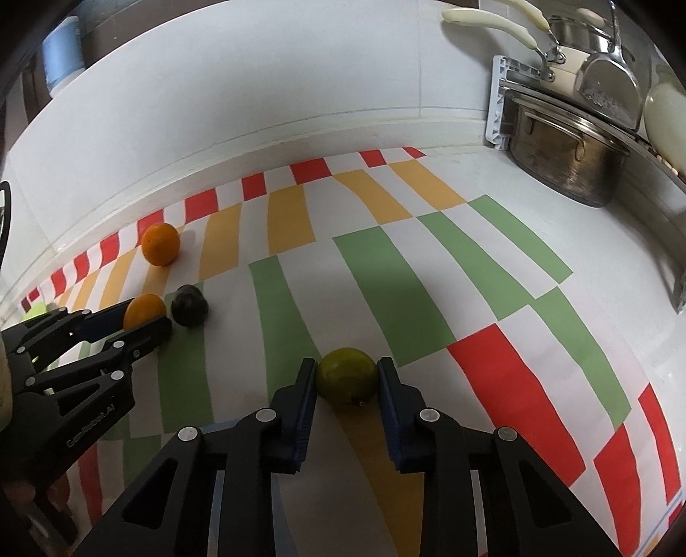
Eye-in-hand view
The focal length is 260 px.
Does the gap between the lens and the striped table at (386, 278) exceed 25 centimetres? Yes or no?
no
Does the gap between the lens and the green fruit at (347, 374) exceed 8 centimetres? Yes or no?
yes
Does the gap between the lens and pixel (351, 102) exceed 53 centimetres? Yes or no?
no
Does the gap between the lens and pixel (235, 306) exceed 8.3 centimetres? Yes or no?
yes
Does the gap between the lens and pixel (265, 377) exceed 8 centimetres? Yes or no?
yes
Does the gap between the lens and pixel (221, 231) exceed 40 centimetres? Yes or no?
no
